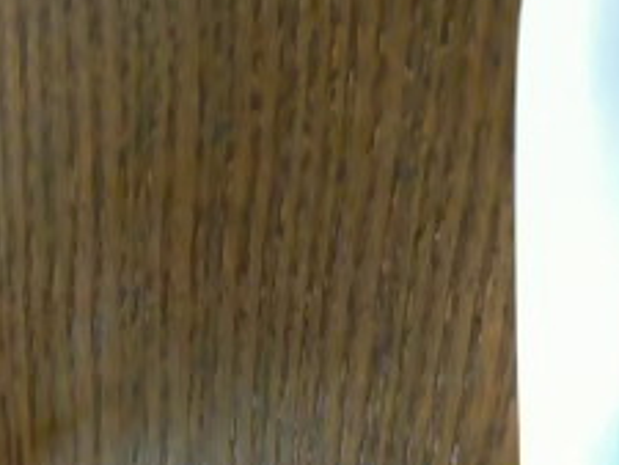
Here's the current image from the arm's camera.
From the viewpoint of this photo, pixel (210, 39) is 0.083 m away.
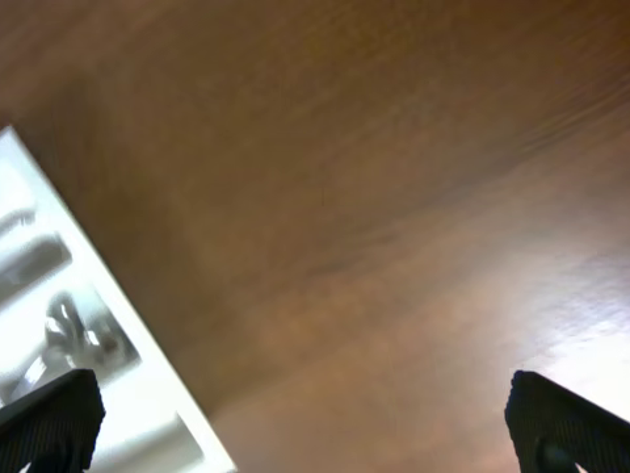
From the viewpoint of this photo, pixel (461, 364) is 0.390 m away.
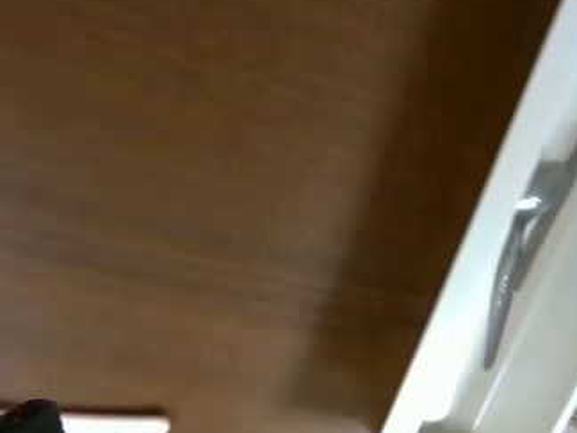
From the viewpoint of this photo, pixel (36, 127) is 0.263 m away.
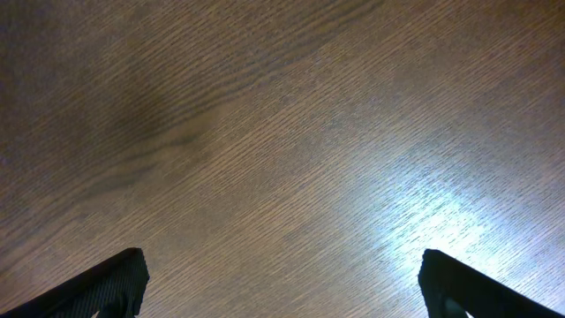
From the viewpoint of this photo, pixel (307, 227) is 0.215 m away.
